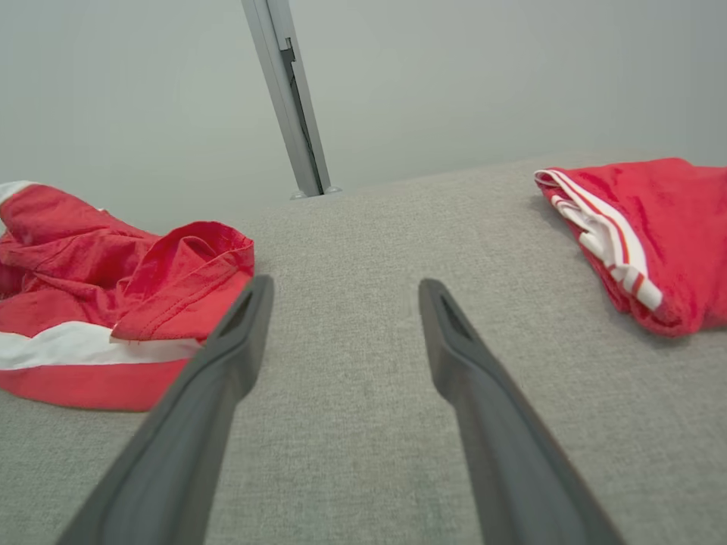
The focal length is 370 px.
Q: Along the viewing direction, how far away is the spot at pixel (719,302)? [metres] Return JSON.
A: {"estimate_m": 0.185}
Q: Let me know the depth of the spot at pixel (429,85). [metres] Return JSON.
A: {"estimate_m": 0.593}
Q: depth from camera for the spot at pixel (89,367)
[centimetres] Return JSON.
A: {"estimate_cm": 21.5}
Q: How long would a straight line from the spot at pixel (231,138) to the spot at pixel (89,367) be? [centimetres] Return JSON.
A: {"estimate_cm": 53.0}
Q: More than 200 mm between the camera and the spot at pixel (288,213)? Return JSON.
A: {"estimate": true}
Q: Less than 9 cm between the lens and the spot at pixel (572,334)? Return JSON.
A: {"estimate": false}
